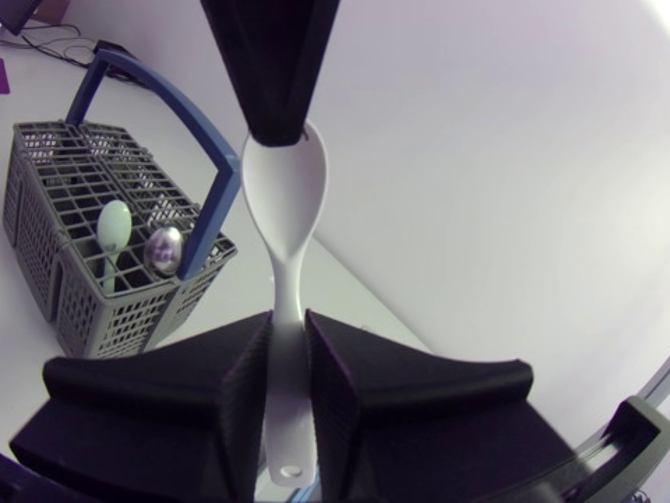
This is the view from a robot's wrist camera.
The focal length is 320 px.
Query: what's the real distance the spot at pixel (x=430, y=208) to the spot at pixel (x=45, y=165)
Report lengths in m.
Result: The distance is about 0.678 m.
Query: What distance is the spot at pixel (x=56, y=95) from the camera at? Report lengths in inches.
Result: I'd say 16.4 in.
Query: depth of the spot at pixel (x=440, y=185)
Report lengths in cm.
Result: About 66.3 cm from the camera.
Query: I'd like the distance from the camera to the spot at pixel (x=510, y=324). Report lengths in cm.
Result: Close to 67.0 cm.
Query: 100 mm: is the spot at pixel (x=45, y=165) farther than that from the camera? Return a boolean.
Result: true
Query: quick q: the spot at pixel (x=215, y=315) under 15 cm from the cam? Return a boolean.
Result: false
